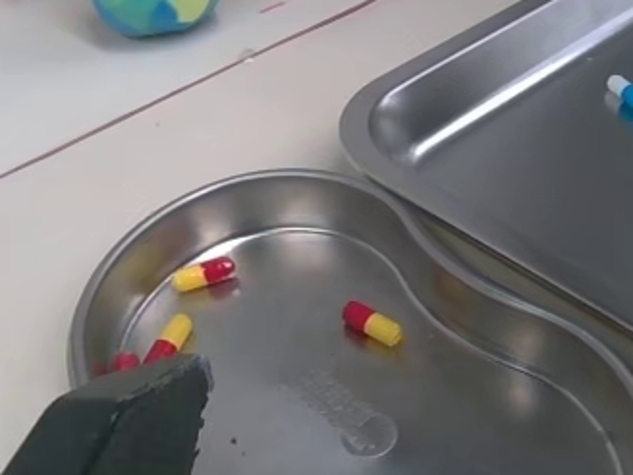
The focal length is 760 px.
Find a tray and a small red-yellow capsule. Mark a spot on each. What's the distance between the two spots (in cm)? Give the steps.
Tray: pixel (423, 454), depth ≈ 20.4 cm
Small red-yellow capsule: pixel (363, 319), depth ≈ 23.2 cm
Offset in the image plane ≈ 4.0 cm
Depth offset = 23.2 - 20.4 = 2.8 cm
Distance = √(offset in the image plane² + depth offset²) = √(4.0² + 2.8²) = 4.9 cm
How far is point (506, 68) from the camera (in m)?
0.329
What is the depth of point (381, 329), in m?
0.230
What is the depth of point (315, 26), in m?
0.376
